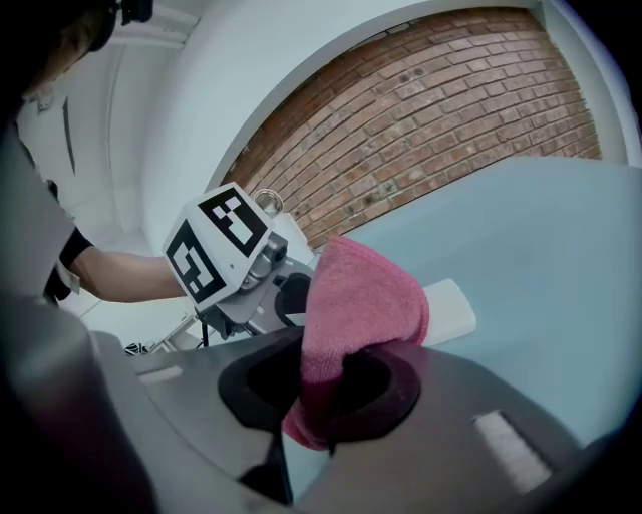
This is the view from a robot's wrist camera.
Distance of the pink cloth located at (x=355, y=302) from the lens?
8.9 cm
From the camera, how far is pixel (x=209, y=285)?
9.0 cm
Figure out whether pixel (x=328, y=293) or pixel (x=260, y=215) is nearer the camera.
pixel (x=328, y=293)
